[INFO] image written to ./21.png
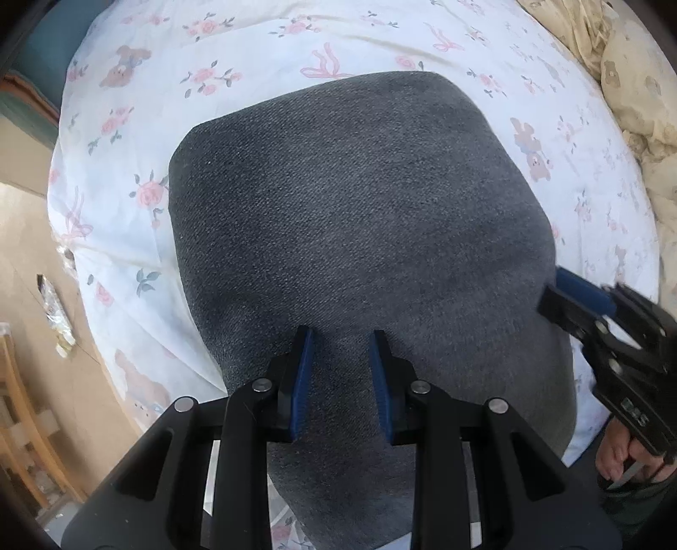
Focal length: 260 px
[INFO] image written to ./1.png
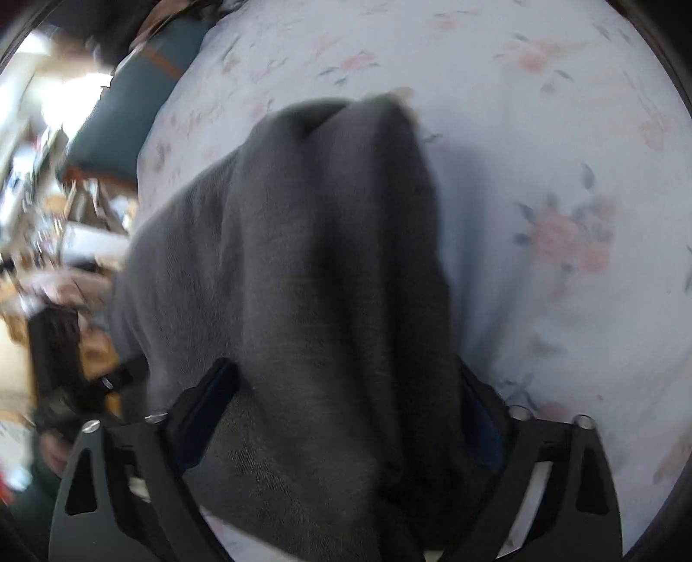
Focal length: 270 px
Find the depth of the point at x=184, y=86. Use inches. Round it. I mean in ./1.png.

Around 14 inches

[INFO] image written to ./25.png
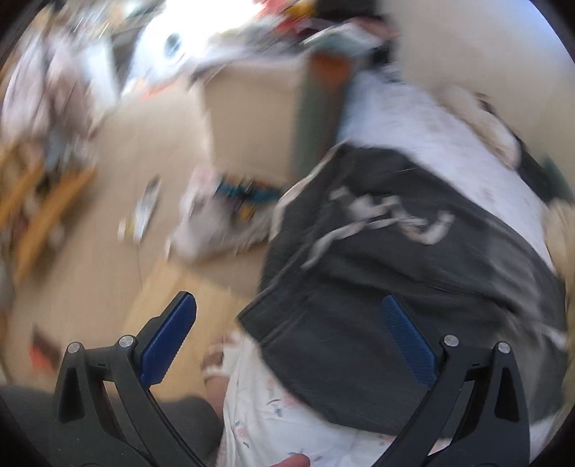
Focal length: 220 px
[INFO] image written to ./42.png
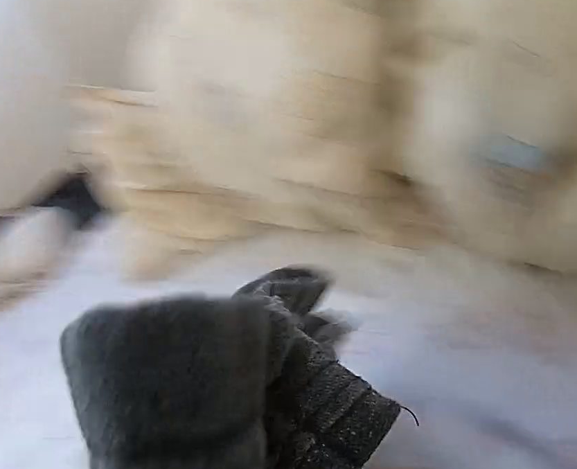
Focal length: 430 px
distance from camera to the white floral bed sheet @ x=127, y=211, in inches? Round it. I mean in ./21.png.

Around 5 inches

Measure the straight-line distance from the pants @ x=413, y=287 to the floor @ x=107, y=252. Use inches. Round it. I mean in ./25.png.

Around 40 inches

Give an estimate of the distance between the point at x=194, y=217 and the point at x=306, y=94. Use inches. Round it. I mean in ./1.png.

Around 5 inches

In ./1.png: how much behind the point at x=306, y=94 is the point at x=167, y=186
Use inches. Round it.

Around 5 inches

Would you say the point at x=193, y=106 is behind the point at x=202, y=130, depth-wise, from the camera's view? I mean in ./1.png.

Yep

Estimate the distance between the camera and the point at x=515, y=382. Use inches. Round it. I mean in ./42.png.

Around 8 inches

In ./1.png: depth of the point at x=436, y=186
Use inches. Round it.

Around 4 inches

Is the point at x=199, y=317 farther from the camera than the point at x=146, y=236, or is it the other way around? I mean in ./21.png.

The point at x=146, y=236

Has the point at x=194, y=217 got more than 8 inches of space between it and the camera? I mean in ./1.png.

Nope

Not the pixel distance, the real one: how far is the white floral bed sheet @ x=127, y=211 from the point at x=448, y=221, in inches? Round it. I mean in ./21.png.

Around 8 inches

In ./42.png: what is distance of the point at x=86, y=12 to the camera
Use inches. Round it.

Around 47 inches

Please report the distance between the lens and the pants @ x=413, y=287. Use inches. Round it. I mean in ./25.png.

Around 10 inches

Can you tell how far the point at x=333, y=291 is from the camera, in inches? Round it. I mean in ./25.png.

Around 10 inches

